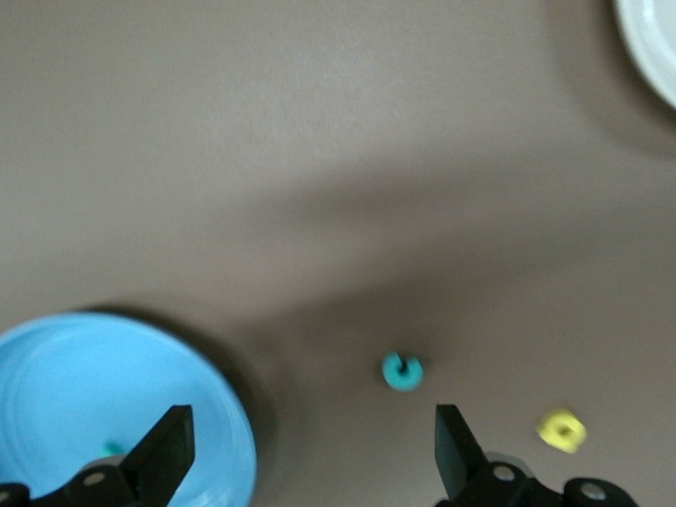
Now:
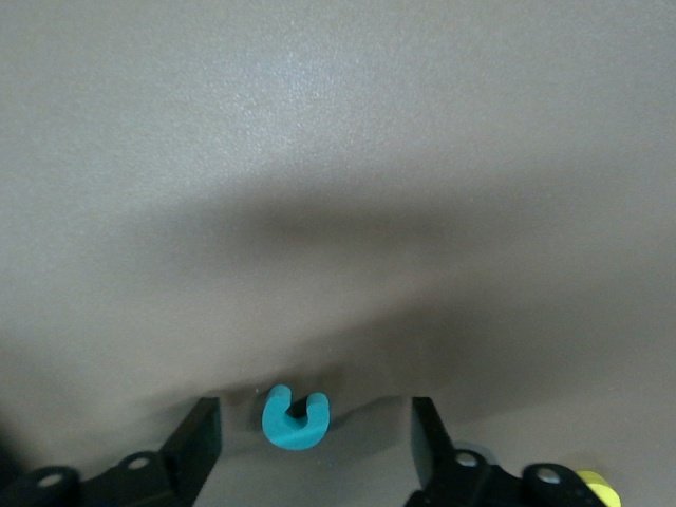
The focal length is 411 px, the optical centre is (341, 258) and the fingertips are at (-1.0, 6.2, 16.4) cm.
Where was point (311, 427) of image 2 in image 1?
[412, 378]
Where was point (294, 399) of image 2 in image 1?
[400, 361]
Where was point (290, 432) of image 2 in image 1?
[400, 380]
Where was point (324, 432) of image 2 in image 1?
[419, 380]
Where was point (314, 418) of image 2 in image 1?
[413, 372]
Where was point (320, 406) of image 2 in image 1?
[416, 365]
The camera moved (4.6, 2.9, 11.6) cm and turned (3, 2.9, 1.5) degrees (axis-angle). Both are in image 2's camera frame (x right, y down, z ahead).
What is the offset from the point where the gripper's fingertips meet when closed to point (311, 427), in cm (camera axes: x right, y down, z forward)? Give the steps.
Match in image 1: (412, 378)
Lens distortion: small
With the camera's turn undone = (412, 378) rotated by (-3, -2.9, -1.5) degrees = (395, 399)
Parallax in x = 395 - 311 = 84 px
Pixels from centre = 395 - 341 = 54 px
Depth = (focal length * move right - pixels from centre * move ahead) / parallax = (411 * 4.6 - 54 * 11.6) / 84 = (1890.6 - 626.4) / 84 = 1264.2 / 84 = 15.1 cm
Right of the camera = (x - centre x) * depth / focal length = (311 - 341) * 15.1 / 411 = -1.1 cm
Down from the camera = (y - centre y) * depth / focal length = (427 - 258) * 15.1 / 411 = 6.2 cm
Offset = (right, down, depth) - fingertips = (-1.1, 6.2, 15.1) - (-1.0, 6.2, 16.4) = (-0.1, 0.0, -1.3) cm
Is that point where the fingertips would close? yes
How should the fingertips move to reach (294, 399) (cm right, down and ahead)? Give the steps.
Match in image 1: (400, 361)
Lens distortion: small
With the camera's turn undone = (400, 361) rotated by (-3, -2.9, -1.5) degrees = (383, 382)
Parallax in x = 383 - 294 = 89 px
Pixels from centre = 383 - 341 = 42 px
Depth = (focal length * move right - pixels from centre * move ahead) / parallax = (411 * 4.6 - 42 * 11.6) / 89 = (1890.6 - 487.2) / 89 = 1403.4 / 89 = 15.8 cm
Right of the camera = (x - centre x) * depth / focal length = (294 - 341) * 15.8 / 411 = -1.8 cm
Down from the camera = (y - centre y) * depth / focal length = (399 - 258) * 15.8 / 411 = 5.4 cm
Offset = (right, down, depth) - fingertips = (-1.8, 5.4, 15.8) - (-1.0, 6.2, 16.4) = (-0.8, -0.8, -0.6) cm
Is that point where the fingertips would close? yes
